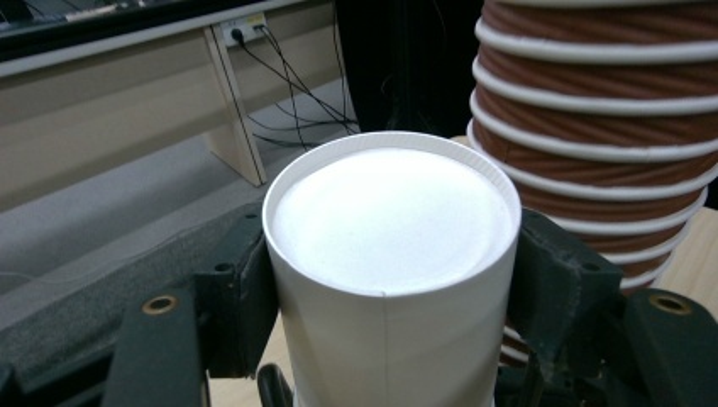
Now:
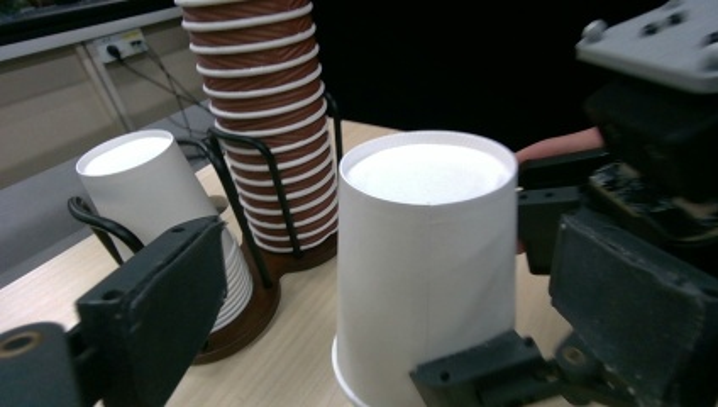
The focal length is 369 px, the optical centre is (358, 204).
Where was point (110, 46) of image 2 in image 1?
[235, 30]
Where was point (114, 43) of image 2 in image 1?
[238, 26]
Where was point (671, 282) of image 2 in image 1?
on the gripper
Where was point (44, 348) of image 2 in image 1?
on the gripper
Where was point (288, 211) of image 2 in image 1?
hidden
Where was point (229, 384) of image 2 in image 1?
out of view
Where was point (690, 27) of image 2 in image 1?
out of view
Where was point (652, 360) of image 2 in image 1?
on the gripper
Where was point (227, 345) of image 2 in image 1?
out of view
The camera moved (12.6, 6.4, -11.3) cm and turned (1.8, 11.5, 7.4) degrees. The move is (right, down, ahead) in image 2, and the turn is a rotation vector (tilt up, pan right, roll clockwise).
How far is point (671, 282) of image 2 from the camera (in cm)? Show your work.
Match in image 1: it moves with the camera, so can't triangulate
Depth by eye ≈ 5.8 cm
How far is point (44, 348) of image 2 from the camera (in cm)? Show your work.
Match in image 1: it moves with the camera, so can't triangulate
Depth by eye ≈ 5.4 cm
